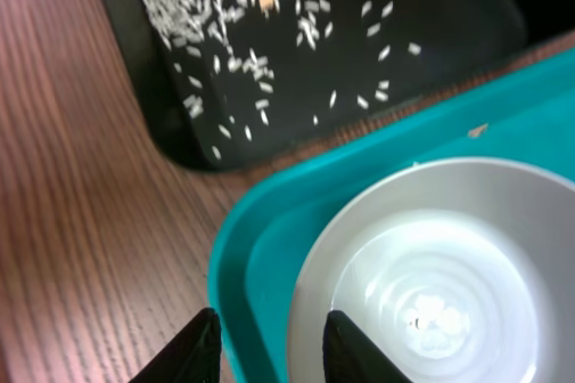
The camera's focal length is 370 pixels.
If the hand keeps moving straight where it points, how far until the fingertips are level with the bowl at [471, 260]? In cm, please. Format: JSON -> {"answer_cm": 5.9}
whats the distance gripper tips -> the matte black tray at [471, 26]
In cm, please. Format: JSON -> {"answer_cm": 17.2}
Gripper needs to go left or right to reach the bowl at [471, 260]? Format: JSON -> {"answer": "right"}
